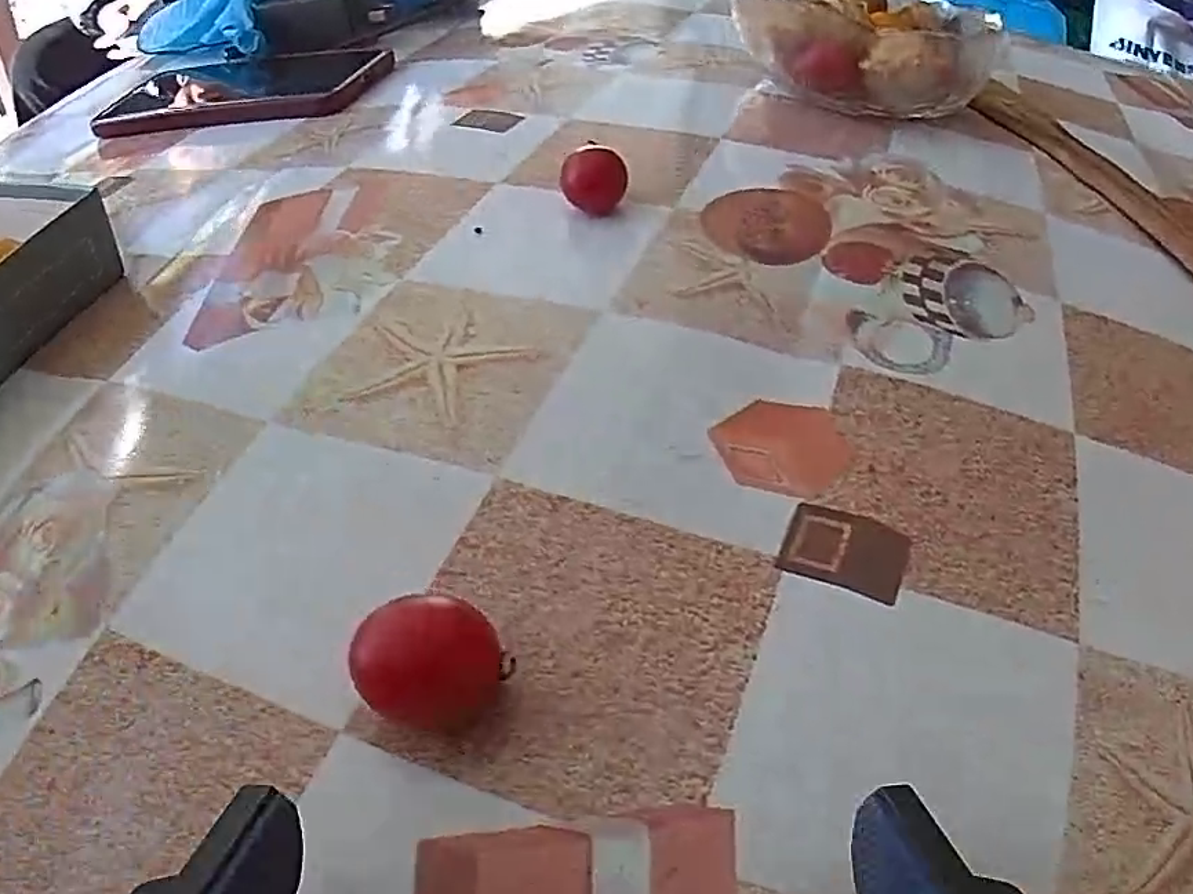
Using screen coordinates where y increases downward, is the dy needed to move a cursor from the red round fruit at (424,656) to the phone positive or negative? negative
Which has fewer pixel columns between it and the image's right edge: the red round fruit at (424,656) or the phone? the red round fruit
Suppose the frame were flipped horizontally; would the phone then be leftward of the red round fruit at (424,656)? no
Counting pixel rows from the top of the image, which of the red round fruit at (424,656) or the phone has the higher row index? the red round fruit
